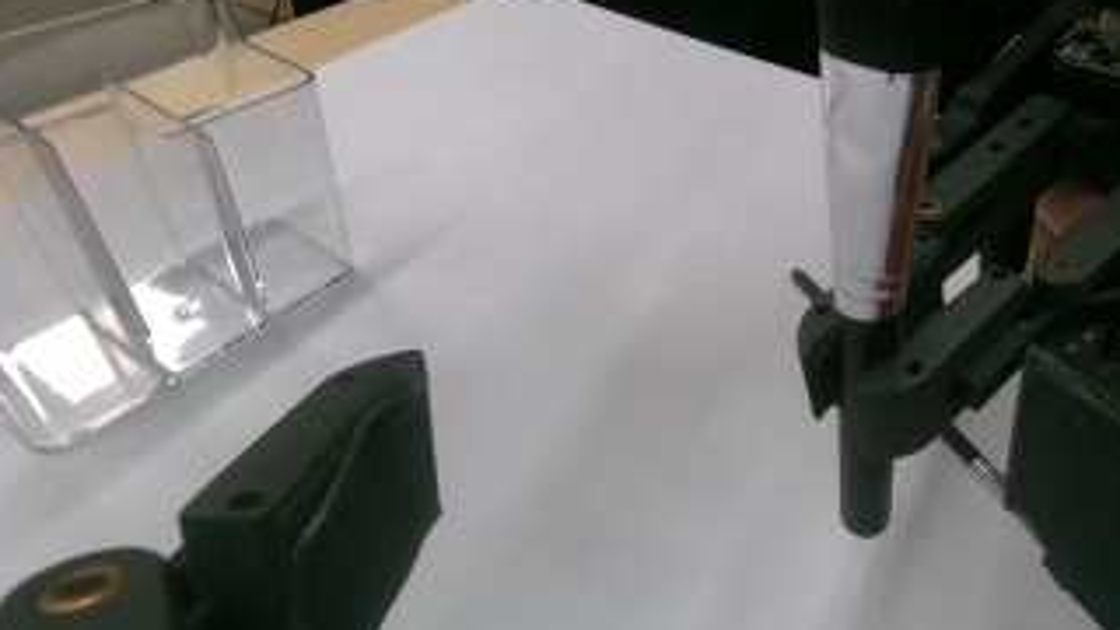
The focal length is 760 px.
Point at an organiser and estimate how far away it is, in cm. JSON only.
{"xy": [124, 215], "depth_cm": 22.5}
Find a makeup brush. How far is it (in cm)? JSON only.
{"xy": [873, 145], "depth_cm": 11.0}
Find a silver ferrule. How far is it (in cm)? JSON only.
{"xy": [866, 246], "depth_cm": 12.2}
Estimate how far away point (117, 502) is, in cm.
23.3
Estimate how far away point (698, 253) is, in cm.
34.9
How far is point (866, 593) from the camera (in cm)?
23.6
